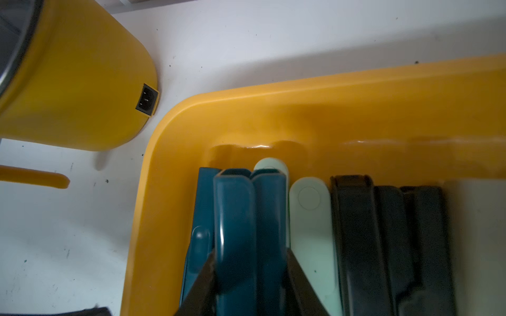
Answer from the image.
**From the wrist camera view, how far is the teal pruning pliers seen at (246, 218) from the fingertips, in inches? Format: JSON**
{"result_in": 1.5}

